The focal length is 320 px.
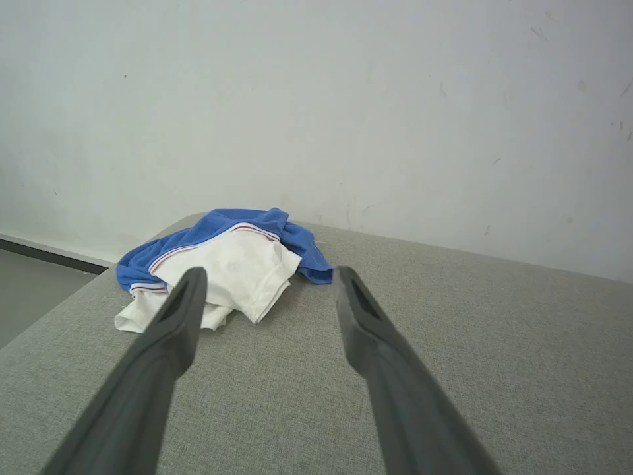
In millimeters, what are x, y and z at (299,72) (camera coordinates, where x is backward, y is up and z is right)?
(-589, 303, -32)

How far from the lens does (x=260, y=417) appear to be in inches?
9.54

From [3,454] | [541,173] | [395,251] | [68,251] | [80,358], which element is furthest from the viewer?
[68,251]

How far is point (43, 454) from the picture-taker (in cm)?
20.8

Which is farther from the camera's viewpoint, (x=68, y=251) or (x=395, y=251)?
(x=68, y=251)

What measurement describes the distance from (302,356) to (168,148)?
62.0cm

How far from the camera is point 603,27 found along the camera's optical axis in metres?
0.48

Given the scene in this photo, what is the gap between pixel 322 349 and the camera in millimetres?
296

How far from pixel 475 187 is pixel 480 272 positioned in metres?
0.22

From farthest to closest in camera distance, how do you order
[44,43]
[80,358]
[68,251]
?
[68,251], [44,43], [80,358]

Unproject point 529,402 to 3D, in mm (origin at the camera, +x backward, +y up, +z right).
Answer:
(-272, -130, 168)

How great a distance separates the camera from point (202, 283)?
0.09 m

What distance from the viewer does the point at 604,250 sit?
2.029ft

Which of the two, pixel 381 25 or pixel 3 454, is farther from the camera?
pixel 381 25

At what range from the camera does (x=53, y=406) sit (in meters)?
0.24

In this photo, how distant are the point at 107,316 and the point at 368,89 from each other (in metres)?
0.53

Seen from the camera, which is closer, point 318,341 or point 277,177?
point 318,341

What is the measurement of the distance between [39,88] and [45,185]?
28.0cm

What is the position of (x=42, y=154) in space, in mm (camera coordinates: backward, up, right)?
(-807, 230, -755)

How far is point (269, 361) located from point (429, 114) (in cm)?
49.6

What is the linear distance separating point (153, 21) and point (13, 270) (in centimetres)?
92.0

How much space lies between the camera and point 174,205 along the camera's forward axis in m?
0.79

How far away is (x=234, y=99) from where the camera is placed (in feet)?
2.08
